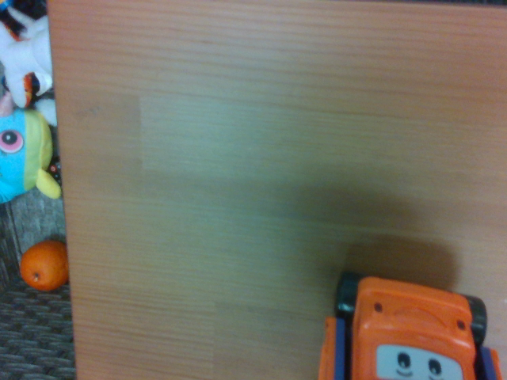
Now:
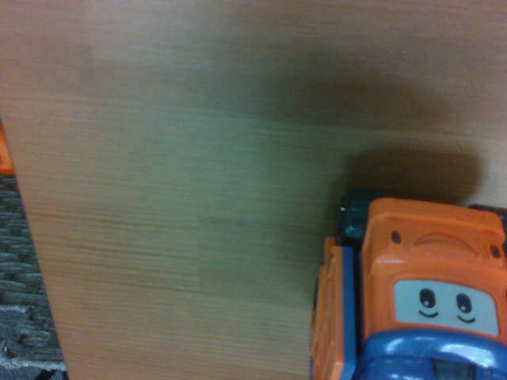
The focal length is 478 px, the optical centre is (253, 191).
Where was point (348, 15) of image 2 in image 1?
[331, 138]
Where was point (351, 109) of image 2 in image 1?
[339, 209]
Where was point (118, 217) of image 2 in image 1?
[148, 302]
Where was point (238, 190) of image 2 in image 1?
[250, 278]
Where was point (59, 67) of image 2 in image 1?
[117, 175]
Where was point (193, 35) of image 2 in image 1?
[218, 151]
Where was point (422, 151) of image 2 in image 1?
[401, 245]
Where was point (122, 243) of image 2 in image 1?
[148, 327]
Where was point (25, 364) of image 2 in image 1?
out of view
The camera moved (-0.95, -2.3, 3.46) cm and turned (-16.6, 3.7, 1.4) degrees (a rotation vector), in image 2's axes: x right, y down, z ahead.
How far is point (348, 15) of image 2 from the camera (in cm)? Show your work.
Same point in image 1: (331, 138)
Lens distortion: small
Corrected for the turn = (331, 138) rotated by (16.6, -3.7, -1.4) degrees = (301, -12)
Parallax in x = 301 - 348 = -47 px
Pixels from centre = 301 - 253 = 48 px
Depth = (focal length * move right - pixels from centre * move ahead) / parallax = (478 * (-0.95) - 48 * 3.46) / (-47) = (-454.1 - 166.08) / (-47) = -620.18 / (-47) = 13.2 cm
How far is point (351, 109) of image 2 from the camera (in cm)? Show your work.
Same point in image 1: (339, 209)
Lens distortion: small
Corrected for the turn = (339, 209) rotated by (16.6, -3.7, -1.4) degrees = (308, 67)
Parallax in x = 308 - 351 = -43 px
Pixels from centre = 308 - 253 = 55 px
Depth = (focal length * move right - pixels from centre * move ahead) / parallax = (478 * (-0.95) - 55 * 3.46) / (-43) = (-454.1 - 190.3) / (-43) = -644.4 / (-43) = 15.0 cm
